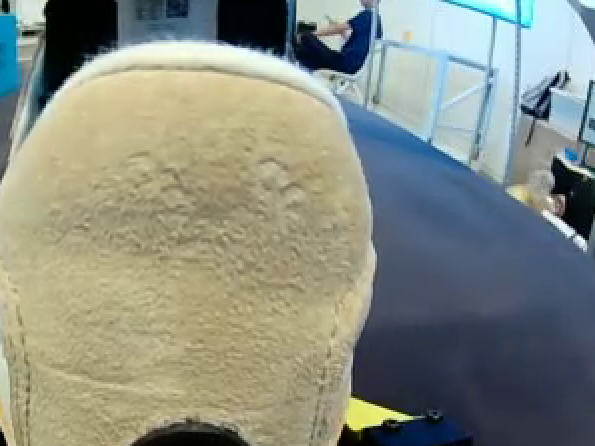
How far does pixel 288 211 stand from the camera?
62 millimetres

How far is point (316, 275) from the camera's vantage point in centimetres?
6.6

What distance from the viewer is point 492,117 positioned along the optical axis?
3.19 m

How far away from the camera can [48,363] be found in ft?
0.18

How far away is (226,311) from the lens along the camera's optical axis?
0.06 meters

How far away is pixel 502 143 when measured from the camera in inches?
123.13

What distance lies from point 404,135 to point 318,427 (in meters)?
0.58

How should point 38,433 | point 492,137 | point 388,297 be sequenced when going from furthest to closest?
point 492,137 → point 388,297 → point 38,433

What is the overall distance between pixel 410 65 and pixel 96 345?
423.5 cm

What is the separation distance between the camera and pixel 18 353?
0.05m

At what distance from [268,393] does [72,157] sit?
4.7 centimetres

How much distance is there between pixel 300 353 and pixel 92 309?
33mm

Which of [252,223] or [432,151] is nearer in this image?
[252,223]

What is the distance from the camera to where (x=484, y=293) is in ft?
0.81

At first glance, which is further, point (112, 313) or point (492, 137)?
point (492, 137)

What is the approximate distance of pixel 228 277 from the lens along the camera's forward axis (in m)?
0.06

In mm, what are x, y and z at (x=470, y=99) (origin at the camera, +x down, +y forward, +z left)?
(-1007, 3268, -1516)

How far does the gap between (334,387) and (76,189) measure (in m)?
0.05

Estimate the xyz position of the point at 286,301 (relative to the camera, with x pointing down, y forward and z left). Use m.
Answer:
(0.012, 0.064, 0.001)

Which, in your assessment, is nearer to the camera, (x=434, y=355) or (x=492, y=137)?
(x=434, y=355)

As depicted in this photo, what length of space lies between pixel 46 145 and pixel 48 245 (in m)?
0.01

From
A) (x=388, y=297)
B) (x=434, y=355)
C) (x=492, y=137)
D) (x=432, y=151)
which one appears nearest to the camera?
(x=434, y=355)

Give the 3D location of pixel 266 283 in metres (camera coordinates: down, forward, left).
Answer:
(0.009, 0.062, 0.004)
